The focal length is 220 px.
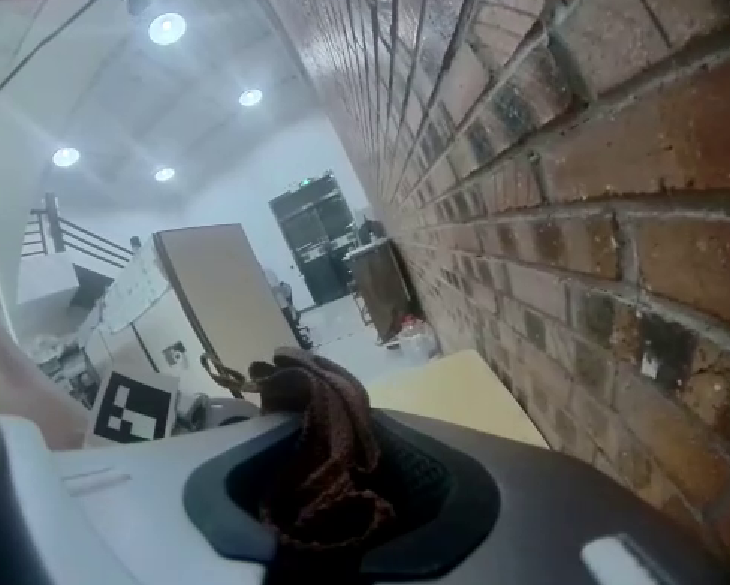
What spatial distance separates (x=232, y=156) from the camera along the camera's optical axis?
14.360ft

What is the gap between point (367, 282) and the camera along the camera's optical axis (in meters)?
2.021

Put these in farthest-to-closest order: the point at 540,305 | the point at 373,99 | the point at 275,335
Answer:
the point at 275,335 → the point at 373,99 → the point at 540,305

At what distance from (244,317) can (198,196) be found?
4707 mm

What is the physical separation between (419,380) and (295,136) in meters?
5.877

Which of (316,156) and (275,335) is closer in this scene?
(275,335)

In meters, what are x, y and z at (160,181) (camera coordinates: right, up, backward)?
(-4.848, 2.732, -3.904)

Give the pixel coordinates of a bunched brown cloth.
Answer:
(317, 449)

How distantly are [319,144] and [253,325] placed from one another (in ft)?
15.539

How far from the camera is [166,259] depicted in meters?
1.230

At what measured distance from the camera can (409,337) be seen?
5.303ft

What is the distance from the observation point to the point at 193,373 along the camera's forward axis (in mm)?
1447

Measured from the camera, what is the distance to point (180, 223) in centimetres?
436.6

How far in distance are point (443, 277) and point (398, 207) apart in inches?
19.65

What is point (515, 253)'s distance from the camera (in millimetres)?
254

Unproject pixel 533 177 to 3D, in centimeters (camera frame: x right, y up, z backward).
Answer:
(15.1, 10.2, -16.7)

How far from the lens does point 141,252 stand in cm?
122.7

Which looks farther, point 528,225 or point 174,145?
point 174,145
